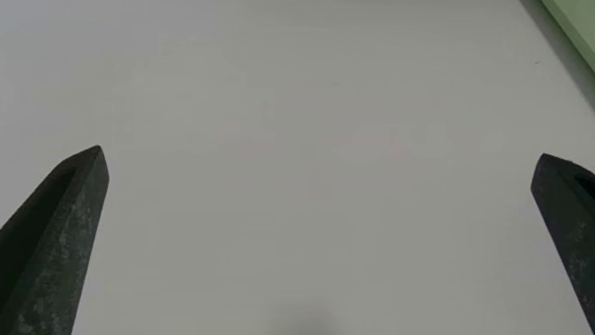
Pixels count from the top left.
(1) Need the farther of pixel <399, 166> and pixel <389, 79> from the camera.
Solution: pixel <389, 79>
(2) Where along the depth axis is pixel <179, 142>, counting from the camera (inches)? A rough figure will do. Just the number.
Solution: 11
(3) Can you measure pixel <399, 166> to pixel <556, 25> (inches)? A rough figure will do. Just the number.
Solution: 7
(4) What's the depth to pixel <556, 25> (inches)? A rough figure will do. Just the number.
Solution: 15
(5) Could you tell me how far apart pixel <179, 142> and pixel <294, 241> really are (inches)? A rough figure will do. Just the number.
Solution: 3
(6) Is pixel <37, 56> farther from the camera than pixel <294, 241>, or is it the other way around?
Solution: pixel <37, 56>
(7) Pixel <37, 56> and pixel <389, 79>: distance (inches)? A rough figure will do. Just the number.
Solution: 8
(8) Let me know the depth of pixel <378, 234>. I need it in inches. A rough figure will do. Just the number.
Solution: 9
